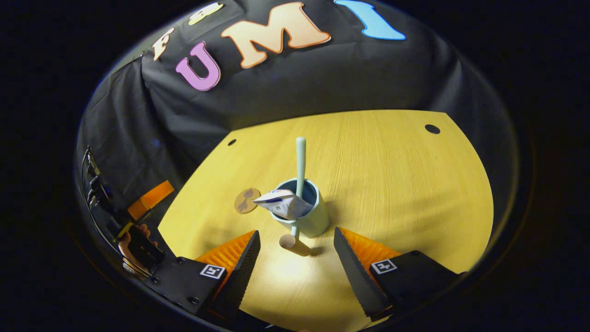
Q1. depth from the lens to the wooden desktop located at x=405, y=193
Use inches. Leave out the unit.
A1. 7.9

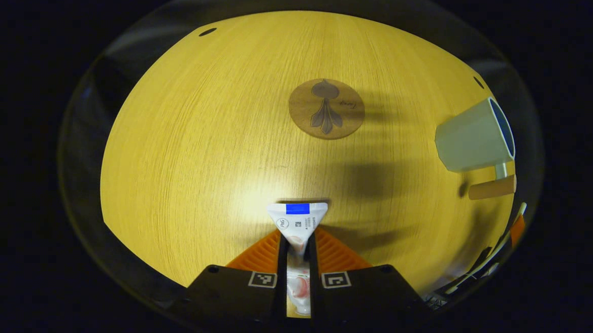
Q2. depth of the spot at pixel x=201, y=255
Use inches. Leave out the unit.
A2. 6.1

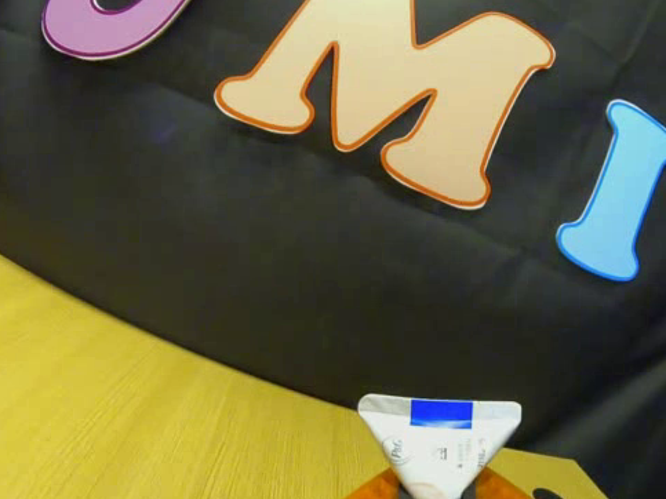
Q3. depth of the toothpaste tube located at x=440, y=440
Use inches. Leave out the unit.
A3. 4.1

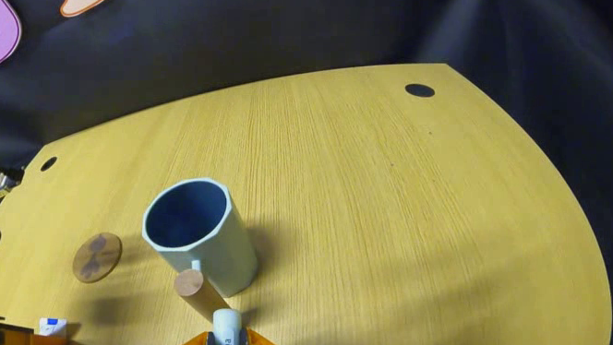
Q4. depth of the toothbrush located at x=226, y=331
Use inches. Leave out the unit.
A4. 4.7

